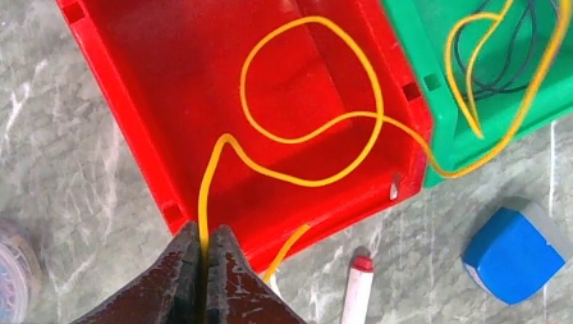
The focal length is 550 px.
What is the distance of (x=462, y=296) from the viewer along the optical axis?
341mm

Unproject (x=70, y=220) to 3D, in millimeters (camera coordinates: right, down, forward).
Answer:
(-117, 32, 289)

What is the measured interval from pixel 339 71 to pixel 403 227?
0.101 meters

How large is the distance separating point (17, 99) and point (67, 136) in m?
0.032

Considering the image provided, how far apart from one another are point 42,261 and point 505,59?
28.4cm

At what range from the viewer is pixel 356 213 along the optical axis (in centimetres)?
28.9

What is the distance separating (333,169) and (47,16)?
0.172m

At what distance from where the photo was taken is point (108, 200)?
0.293m

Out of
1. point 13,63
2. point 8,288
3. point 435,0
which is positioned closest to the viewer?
point 8,288

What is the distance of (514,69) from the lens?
329 mm

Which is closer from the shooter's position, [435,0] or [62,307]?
[62,307]

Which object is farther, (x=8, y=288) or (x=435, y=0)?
(x=435, y=0)

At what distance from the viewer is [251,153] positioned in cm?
30.7

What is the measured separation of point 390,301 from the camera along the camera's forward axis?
13.04 inches

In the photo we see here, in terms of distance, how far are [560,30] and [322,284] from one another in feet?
0.626

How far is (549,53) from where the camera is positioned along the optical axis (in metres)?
0.314

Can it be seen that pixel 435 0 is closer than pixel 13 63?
No

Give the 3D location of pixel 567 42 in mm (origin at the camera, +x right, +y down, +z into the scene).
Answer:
(152, -65, 316)

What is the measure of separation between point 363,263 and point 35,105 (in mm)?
200

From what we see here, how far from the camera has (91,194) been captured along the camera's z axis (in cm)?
29.1

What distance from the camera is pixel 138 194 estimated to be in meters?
0.296

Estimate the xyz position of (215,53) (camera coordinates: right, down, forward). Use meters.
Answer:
(-0.039, -0.059, 0.297)

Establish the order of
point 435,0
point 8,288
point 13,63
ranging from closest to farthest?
point 8,288 → point 13,63 → point 435,0
